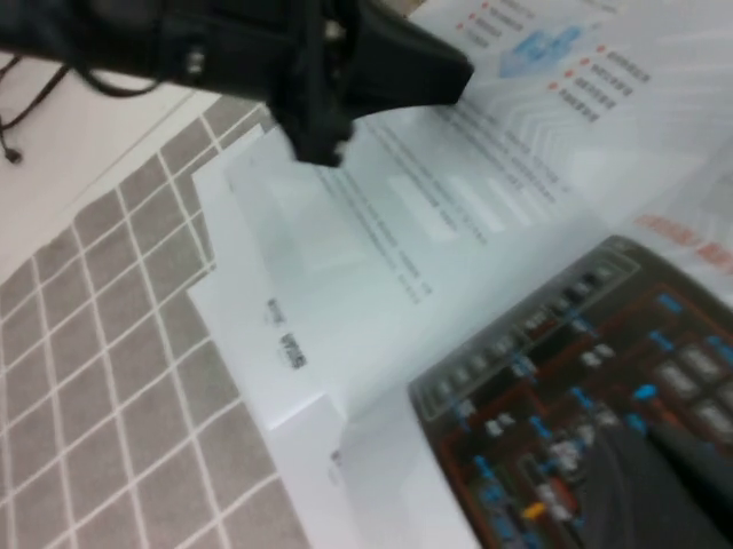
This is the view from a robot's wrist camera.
what is distance of the spot at pixel column 669, row 46 to the camera
Use cm.
Answer:
I'd estimate 29.3 centimetres.
Which sits closer to the camera, the spot at pixel column 119, row 295 or the spot at pixel column 209, row 412, in this frame?
Answer:
Pretty sure it's the spot at pixel column 209, row 412.
Measure how far the spot at pixel column 669, row 46 and the spot at pixel column 41, row 399 are from each other. Use cm.
Answer:
That's roughly 38.0 centimetres.
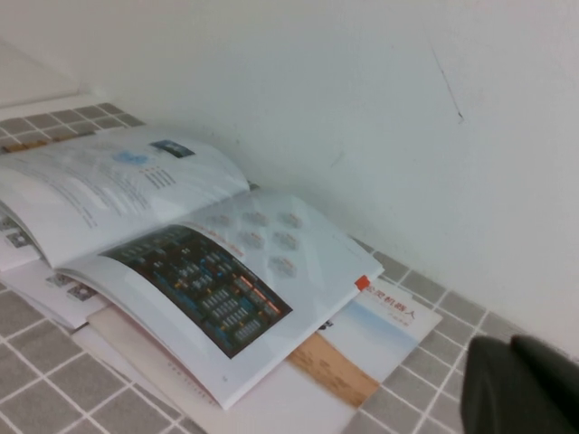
what is distance of the spot at pixel column 80, row 366 to the camera
Use cm.
Answer:
I'd estimate 41.5 centimetres.
Which sits closer to the camera, the spot at pixel column 52, row 127 or the spot at pixel column 346, row 391, in this frame?
Answer:
Pretty sure it's the spot at pixel column 346, row 391.
Measure how far the spot at pixel column 346, row 391 and the spot at pixel column 138, row 279 are from each other. Use cm.
Answer:
That's roughly 20.3 centimetres.
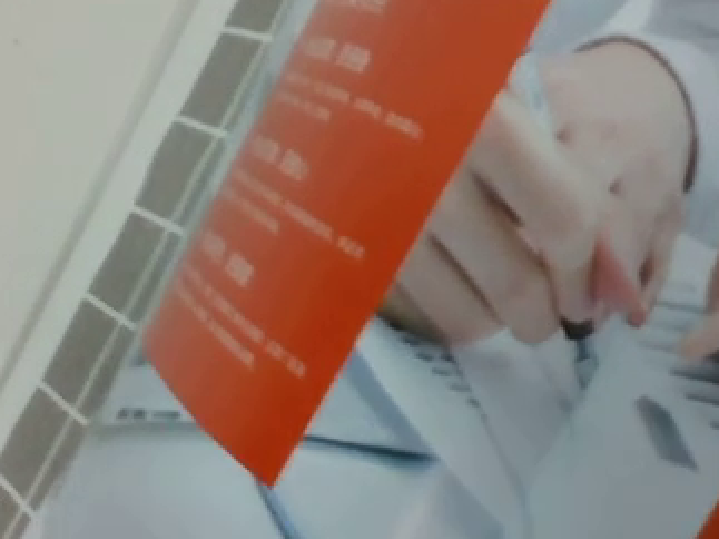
what is distance of the spot at pixel column 555, row 448 to the camera
Use cm.
Answer:
I'd estimate 29.9 centimetres.
Which sits closer to the camera, the spot at pixel column 297, row 159 or the spot at pixel column 637, row 406, in this frame?
Answer:
Pretty sure it's the spot at pixel column 637, row 406.
Measure how far the spot at pixel column 74, row 268 and the spot at pixel column 615, row 357 are from each other. Use cm.
Answer:
That's roughly 31.0 centimetres.
